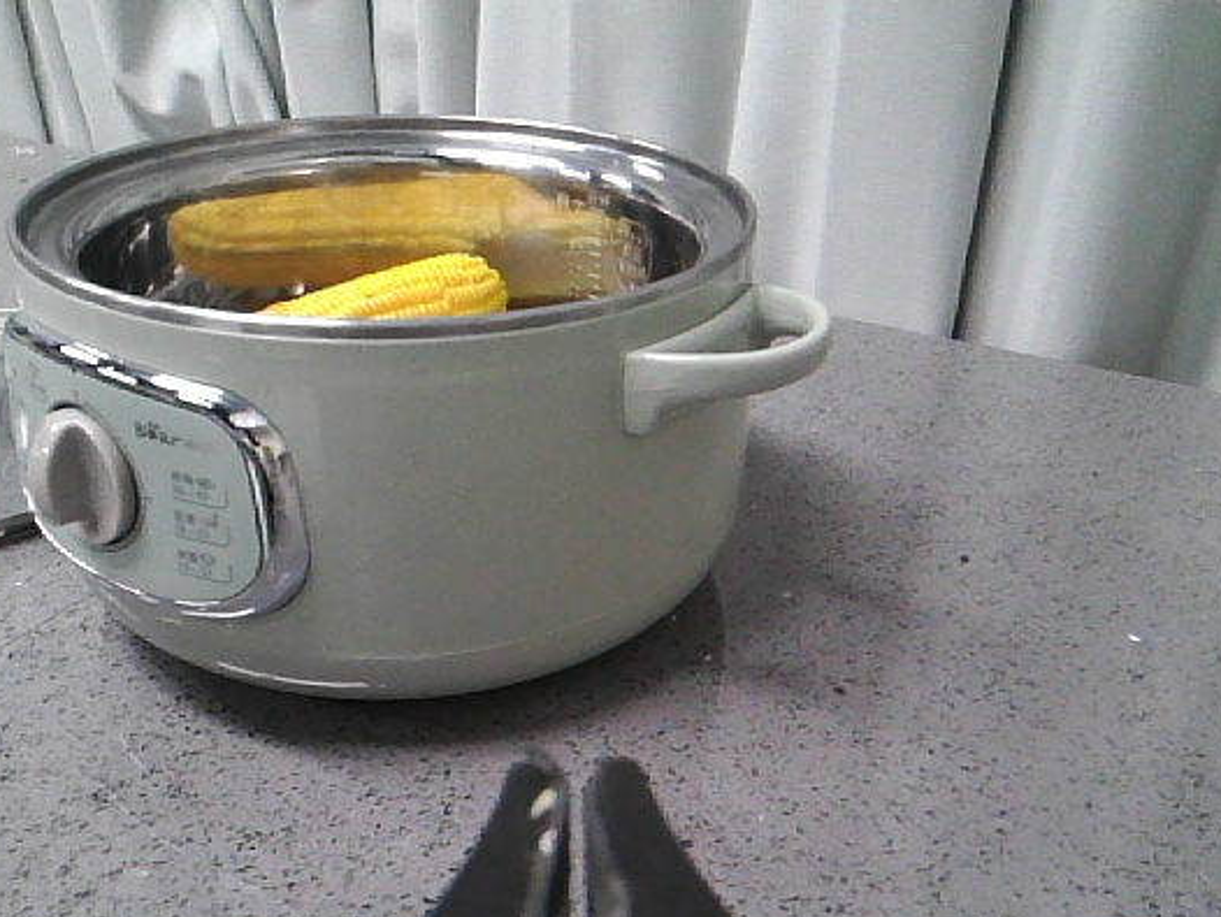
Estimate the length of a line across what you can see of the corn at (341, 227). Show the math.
Physical size ≈ 17.3 cm
Opposite edges: (170, 219), (634, 241)
Size in the image = sqrt((634 - 170)^2 + (241 - 219)^2) = 465 px
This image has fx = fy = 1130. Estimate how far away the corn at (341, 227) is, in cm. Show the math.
Depth = focal length * physical size / size in the image = 1130 * 17.3 / 465 = 42.0 cm
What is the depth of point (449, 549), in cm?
30.7
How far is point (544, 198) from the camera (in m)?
0.457
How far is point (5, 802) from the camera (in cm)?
32.5
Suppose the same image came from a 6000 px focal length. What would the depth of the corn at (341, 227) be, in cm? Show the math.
Depth = focal length * physical size / size in the image = 6000 * 17.3 / 465 = 223.2 cm
